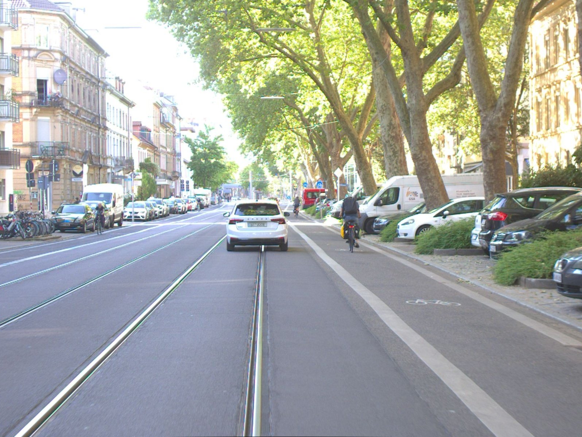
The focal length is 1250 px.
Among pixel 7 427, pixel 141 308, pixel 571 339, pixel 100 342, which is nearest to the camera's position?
pixel 7 427

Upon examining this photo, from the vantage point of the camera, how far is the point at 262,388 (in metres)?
9.89

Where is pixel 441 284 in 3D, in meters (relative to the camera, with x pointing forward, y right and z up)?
(21.85, 2.63, -1.15)

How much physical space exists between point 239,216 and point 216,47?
29.5m

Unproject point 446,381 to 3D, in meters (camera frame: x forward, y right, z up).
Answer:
(10.33, 1.28, -1.34)

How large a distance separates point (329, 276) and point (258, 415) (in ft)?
47.3

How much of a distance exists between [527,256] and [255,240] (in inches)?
491

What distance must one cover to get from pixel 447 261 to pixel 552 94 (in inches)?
1946

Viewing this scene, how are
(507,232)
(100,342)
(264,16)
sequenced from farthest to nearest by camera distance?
(264,16)
(507,232)
(100,342)

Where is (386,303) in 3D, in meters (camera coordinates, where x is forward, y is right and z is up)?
(17.56, 1.35, -1.19)

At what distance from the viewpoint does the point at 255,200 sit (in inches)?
1345

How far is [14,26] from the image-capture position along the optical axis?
237ft

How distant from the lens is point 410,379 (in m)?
10.4

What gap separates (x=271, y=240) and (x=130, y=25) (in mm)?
20019

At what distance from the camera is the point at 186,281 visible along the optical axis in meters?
21.5

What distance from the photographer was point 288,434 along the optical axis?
25.6ft

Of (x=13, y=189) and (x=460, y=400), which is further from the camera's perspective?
(x=13, y=189)

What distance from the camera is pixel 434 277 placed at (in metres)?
23.9

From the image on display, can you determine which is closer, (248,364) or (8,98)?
(248,364)

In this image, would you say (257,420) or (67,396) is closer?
(257,420)

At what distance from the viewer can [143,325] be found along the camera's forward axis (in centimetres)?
1451

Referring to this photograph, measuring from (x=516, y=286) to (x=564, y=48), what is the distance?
177 ft

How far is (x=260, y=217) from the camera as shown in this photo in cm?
3357
